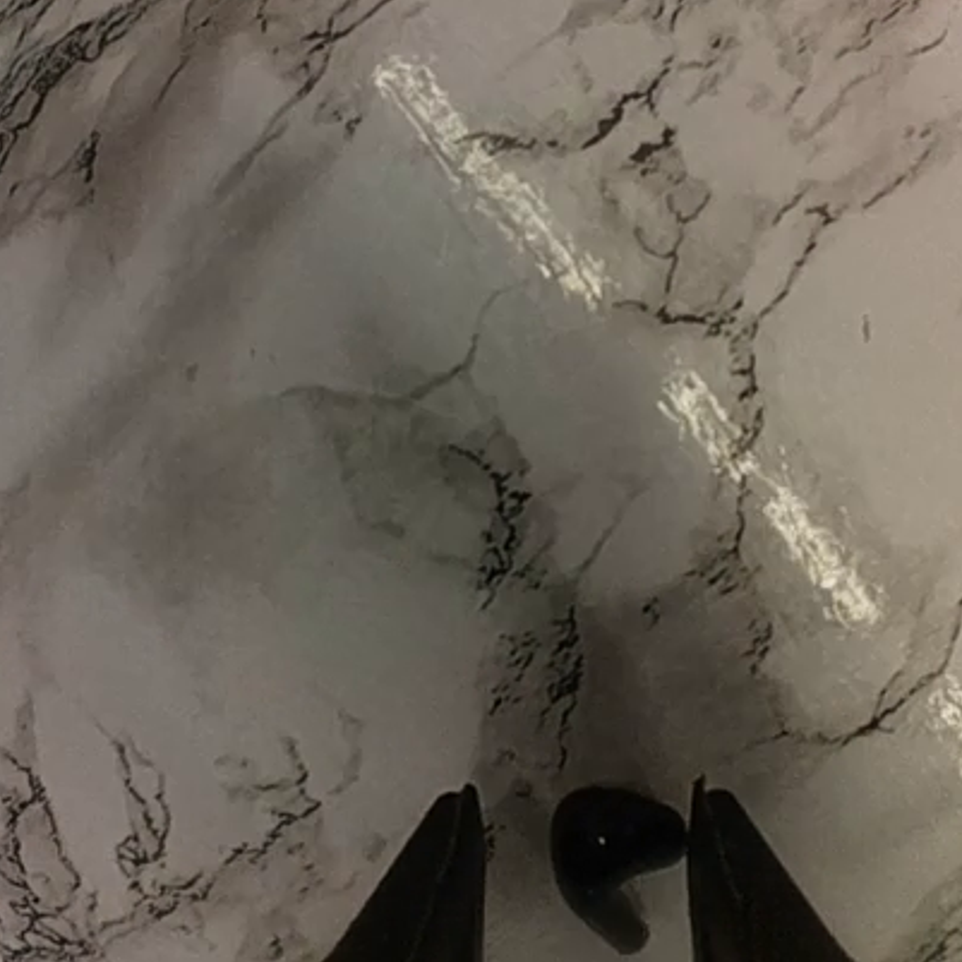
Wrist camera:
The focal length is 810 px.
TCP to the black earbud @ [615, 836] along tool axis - 0.3 inches
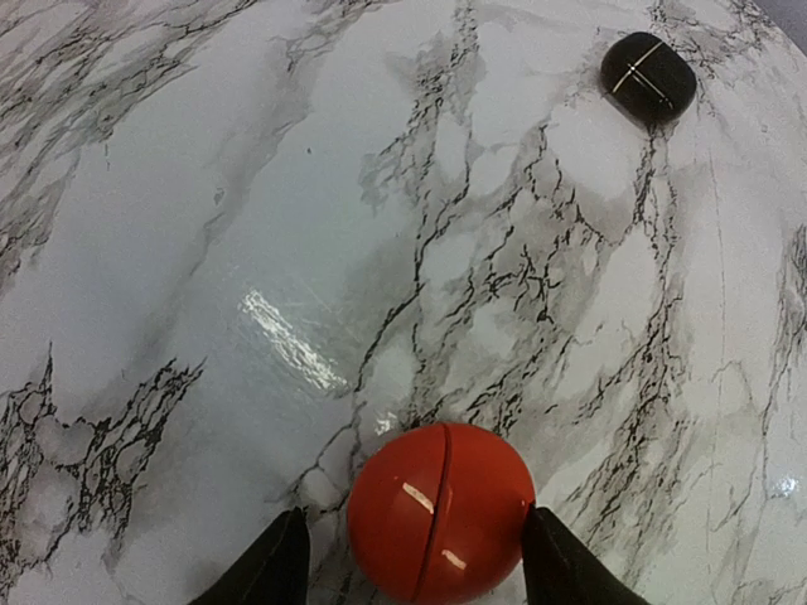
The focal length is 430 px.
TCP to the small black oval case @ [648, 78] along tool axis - 4.5 inches
